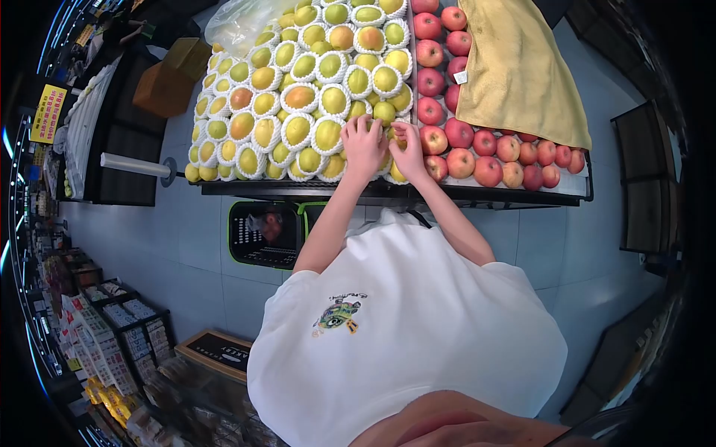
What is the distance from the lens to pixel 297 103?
51.8 centimetres

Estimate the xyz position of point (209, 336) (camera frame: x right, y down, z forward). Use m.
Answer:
(-1.145, 1.055, 1.456)

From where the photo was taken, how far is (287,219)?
165.8 centimetres

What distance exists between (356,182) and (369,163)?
0.05 meters

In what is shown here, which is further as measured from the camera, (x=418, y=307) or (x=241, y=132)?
(x=241, y=132)

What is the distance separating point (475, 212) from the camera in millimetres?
1949

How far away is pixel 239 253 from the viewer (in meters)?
1.27

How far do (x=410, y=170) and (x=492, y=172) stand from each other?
0.25m

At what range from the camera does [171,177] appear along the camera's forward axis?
658 mm

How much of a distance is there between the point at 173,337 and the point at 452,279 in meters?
2.75

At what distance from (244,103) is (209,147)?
17.8 centimetres

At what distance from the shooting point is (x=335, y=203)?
480 millimetres

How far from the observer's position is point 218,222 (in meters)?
1.70

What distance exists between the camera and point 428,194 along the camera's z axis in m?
0.49

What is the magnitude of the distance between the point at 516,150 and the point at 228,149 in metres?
0.83

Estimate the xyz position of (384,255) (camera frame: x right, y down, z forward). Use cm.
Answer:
(6.7, 7.9, 39.1)

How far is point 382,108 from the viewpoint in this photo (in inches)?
20.98

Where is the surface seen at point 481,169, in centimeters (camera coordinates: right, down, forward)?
(36.1, -11.0, 53.3)

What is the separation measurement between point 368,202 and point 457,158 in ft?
3.03

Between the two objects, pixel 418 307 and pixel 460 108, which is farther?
pixel 460 108
